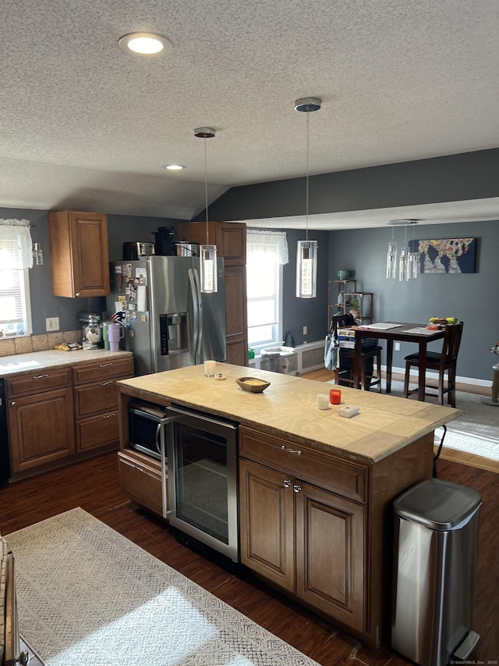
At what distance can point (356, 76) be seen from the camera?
1.91m

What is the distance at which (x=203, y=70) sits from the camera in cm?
185

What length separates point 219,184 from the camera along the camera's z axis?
15.7 ft

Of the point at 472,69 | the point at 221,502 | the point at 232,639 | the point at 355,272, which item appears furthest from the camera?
the point at 355,272

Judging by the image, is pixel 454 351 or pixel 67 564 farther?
pixel 454 351

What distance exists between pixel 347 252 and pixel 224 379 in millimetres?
5020

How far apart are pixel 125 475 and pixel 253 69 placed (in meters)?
2.59

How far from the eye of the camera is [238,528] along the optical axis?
2.60 m

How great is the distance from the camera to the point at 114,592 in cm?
255

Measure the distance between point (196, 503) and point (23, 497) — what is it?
1.57m

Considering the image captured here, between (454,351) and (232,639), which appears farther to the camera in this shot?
(454,351)

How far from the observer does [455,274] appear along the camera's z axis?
6.75 metres

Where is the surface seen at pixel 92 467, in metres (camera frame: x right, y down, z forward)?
(-1.31, 1.11, 4.16)

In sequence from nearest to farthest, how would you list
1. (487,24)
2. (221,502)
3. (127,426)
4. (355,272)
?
(487,24) → (221,502) → (127,426) → (355,272)

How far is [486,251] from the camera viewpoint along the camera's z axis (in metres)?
6.46

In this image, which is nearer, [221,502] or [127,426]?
[221,502]

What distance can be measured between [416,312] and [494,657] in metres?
5.51

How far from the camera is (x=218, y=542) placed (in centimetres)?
272

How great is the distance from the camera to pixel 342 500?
211cm

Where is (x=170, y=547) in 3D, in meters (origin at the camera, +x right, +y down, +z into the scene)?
(-0.47, 1.27, 2.97)

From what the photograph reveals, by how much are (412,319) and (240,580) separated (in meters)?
5.39

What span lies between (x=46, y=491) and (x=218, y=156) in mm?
2744

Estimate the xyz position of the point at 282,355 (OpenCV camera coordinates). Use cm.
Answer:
(46, 32, 696)
